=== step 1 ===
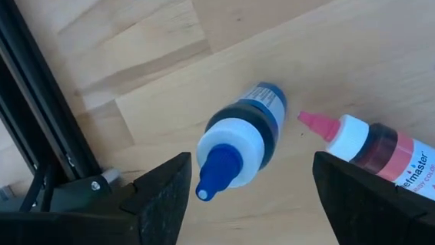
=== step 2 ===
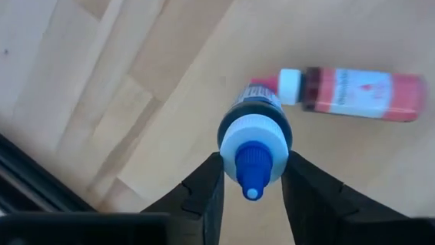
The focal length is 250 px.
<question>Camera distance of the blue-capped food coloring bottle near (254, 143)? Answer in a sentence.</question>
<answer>The z-distance from the camera to the blue-capped food coloring bottle near (254, 143) is 9 centimetres.</answer>
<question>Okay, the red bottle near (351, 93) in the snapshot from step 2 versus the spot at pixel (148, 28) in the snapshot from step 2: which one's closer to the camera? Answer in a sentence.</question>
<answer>Looking at the red bottle near (351, 93) in the snapshot from step 2 and the spot at pixel (148, 28) in the snapshot from step 2, the camera sits closer to the red bottle near (351, 93) in the snapshot from step 2.</answer>
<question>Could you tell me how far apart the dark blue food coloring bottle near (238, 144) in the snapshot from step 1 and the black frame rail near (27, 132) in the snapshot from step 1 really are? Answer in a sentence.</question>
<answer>The segment joining the dark blue food coloring bottle near (238, 144) in the snapshot from step 1 and the black frame rail near (27, 132) in the snapshot from step 1 has a length of 25 centimetres.</answer>
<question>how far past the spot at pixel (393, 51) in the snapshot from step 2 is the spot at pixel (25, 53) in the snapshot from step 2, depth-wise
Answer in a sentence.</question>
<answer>The depth gap between the spot at pixel (393, 51) in the snapshot from step 2 and the farther spot at pixel (25, 53) in the snapshot from step 2 is 7 centimetres.</answer>
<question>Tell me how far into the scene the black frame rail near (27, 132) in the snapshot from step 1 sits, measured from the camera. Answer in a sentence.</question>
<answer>Relative to the camera, the black frame rail near (27, 132) in the snapshot from step 1 sits at a depth of 25 centimetres.</answer>
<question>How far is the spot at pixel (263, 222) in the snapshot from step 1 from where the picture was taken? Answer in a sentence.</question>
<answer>The estimated depth of the spot at pixel (263, 222) in the snapshot from step 1 from the camera is 21 centimetres.</answer>
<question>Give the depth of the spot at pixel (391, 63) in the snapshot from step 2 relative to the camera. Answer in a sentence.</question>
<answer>The distance between the camera and the spot at pixel (391, 63) in the snapshot from step 2 comes out to 18 centimetres.</answer>
